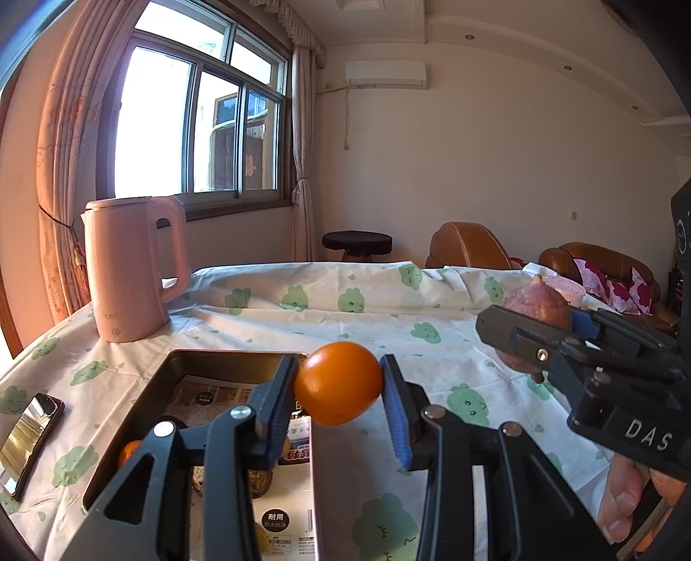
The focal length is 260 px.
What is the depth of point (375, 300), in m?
0.437
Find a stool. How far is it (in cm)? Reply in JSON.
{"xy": [358, 246], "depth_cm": 207.0}
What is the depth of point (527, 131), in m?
1.723
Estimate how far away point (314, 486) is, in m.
0.119
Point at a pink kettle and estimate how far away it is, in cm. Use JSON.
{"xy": [130, 297], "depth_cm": 30.2}
